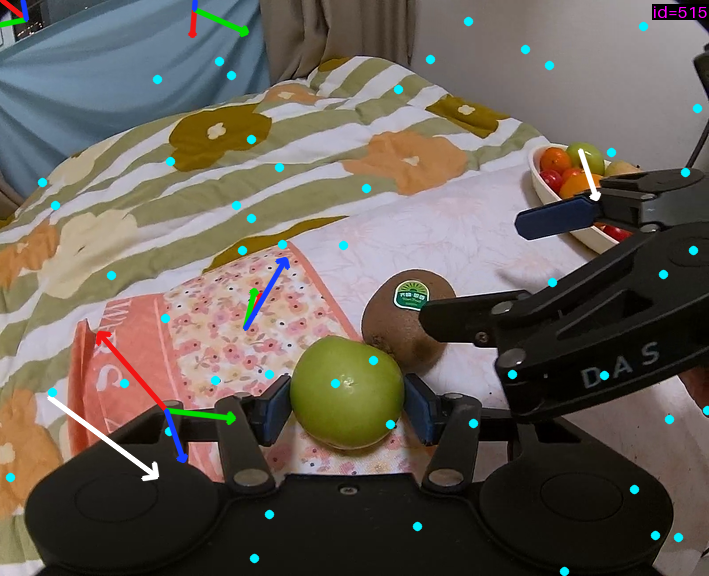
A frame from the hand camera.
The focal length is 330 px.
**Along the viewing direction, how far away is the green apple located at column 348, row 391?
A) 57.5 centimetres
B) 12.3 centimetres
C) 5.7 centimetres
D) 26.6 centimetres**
B

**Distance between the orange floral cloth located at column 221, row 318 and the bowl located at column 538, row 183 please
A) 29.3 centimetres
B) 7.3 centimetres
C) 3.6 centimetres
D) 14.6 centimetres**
A

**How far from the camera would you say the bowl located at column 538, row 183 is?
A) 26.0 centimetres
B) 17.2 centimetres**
A

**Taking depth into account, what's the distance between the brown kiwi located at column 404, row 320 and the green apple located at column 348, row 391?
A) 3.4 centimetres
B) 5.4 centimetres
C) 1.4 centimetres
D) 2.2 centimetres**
B

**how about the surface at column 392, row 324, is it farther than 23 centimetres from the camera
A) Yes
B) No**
B

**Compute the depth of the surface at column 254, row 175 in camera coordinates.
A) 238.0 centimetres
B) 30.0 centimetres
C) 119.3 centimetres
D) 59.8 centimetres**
D

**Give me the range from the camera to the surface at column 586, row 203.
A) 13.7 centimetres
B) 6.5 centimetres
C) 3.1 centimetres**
A

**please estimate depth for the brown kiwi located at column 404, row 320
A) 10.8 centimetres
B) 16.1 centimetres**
B

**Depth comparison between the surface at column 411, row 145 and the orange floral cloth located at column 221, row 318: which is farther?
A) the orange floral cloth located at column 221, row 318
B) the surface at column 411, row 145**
B

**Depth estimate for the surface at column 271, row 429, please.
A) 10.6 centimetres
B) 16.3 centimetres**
A

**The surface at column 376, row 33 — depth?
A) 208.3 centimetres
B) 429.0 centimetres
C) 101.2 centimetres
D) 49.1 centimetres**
C

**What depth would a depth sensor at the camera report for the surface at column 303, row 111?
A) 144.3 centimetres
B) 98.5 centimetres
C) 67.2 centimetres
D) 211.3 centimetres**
C

